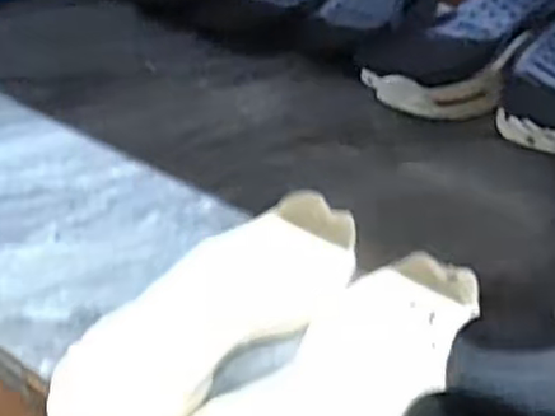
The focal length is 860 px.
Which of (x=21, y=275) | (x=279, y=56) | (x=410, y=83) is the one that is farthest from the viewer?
(x=279, y=56)

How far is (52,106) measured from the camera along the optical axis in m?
0.896

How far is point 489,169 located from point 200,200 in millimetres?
276

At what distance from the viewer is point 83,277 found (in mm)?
671

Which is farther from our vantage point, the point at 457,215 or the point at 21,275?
the point at 457,215

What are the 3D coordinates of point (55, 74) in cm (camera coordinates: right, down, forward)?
(-25.2, -15.2, 94.8)

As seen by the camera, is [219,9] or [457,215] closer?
[457,215]

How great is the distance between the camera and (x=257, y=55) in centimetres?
100.4

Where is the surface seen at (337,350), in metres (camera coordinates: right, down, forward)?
(0.041, 0.099, 0.619)

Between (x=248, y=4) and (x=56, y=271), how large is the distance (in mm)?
515

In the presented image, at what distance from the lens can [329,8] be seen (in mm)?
1062

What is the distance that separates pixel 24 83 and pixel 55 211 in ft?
0.831

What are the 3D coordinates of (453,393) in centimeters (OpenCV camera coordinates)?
(9.1, 9.6, 47.0)

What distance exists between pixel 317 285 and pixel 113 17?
53.6cm

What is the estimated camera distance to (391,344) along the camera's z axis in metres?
0.631

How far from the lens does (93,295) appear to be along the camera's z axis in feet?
2.154

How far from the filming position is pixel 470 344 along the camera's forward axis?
1.562 ft

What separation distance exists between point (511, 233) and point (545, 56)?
0.860ft

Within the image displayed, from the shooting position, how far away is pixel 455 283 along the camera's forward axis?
2.163ft

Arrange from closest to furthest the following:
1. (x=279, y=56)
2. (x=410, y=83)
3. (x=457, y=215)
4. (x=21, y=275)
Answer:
(x=21, y=275) < (x=457, y=215) < (x=410, y=83) < (x=279, y=56)

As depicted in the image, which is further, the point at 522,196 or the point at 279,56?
the point at 279,56

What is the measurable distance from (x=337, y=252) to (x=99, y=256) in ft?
0.631

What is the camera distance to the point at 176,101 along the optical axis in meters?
0.933
